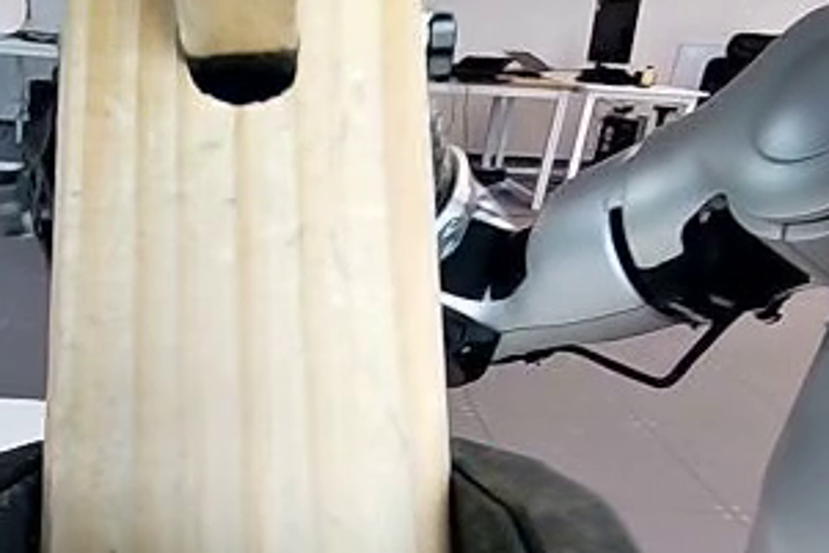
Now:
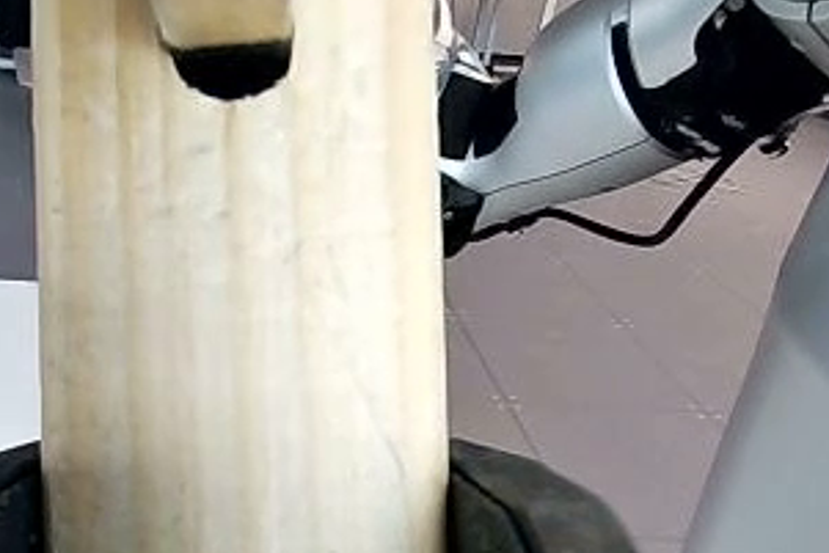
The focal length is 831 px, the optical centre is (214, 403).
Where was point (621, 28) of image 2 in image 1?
[617, 211]
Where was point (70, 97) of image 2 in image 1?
moved
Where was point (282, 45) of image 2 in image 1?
moved
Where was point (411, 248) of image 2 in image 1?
moved
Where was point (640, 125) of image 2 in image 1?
[637, 295]
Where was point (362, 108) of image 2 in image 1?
moved
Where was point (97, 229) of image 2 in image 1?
moved
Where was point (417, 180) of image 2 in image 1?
moved
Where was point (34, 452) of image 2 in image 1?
on the gripper
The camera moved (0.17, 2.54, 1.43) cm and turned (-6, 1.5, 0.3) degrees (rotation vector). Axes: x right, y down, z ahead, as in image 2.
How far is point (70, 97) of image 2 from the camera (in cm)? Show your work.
Match in image 1: it moved, so can't triangulate
Estimated depth ≈ 8.5 cm
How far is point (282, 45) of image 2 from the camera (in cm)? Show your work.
Match in image 1: it moved, so can't triangulate
Estimated depth ≈ 8.3 cm
